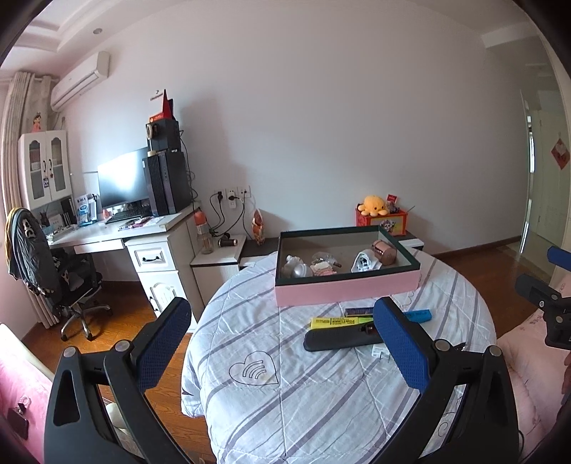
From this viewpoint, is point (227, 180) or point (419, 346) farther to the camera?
point (227, 180)

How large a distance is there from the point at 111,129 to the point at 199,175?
0.98 m

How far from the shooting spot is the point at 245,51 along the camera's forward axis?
113.5 cm

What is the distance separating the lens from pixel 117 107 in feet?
3.97

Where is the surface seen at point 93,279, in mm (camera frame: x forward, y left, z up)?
(1235, 1470, -352)

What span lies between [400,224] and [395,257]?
40.98 inches

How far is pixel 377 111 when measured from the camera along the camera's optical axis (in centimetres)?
128.8

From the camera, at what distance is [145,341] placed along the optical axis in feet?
0.22

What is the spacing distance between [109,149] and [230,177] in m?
1.15

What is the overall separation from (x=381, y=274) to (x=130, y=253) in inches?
47.72

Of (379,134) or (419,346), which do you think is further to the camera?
(379,134)

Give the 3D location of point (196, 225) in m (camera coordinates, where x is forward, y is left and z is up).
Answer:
(1.250, 0.504, 0.055)

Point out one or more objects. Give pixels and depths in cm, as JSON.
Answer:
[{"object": "quilt-covered round table", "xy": [286, 393], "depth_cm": 21.7}, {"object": "blue highlighter", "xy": [419, 316], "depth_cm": 28.8}, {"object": "pink box", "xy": [346, 287], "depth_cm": 37.1}, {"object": "black case", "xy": [339, 339], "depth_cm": 27.0}, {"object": "yellow highlighter", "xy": [334, 322], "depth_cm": 31.6}, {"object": "desk", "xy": [118, 232], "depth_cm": 99.8}]

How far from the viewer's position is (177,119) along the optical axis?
1.29 meters

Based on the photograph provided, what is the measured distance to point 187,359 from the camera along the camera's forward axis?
0.31 metres

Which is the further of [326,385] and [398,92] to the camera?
[398,92]

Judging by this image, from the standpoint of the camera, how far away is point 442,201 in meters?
1.50

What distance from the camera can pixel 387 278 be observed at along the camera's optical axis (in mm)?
364
